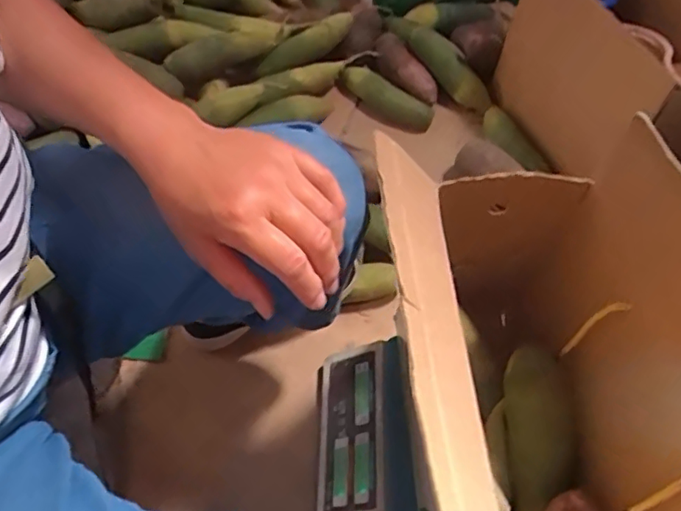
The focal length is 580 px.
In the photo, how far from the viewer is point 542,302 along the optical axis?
65.2 centimetres

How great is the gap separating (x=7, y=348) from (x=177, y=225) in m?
0.142

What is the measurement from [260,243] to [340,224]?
0.060 metres

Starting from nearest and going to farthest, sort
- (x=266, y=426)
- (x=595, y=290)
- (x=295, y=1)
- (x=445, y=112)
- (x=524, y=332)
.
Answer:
1. (x=595, y=290)
2. (x=524, y=332)
3. (x=266, y=426)
4. (x=445, y=112)
5. (x=295, y=1)

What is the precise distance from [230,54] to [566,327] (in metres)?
0.710

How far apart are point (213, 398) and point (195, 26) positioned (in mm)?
632

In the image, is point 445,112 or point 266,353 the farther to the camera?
point 445,112

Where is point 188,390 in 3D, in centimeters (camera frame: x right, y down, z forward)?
(-20.6, 18.3, 78.3)

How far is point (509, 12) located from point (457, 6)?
0.107 metres

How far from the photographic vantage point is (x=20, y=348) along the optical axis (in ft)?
1.252

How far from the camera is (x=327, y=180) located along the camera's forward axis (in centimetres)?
34.8

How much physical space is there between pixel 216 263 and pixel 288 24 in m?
0.811

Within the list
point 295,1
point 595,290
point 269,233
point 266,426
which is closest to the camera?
point 269,233

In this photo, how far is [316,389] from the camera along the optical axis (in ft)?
2.498

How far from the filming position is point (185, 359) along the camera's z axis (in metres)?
0.792

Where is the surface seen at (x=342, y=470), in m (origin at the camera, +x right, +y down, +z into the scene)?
(0.003, 0.252, 0.677)

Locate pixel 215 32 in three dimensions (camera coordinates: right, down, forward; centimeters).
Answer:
(-21.7, -38.6, 100.3)

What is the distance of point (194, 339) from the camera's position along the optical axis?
0.781 meters

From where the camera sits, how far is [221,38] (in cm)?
99.9

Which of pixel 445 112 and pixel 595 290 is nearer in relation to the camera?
pixel 595 290

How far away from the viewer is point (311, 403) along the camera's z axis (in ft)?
2.482

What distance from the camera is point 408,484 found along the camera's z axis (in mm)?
622

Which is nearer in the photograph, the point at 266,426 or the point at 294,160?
the point at 294,160
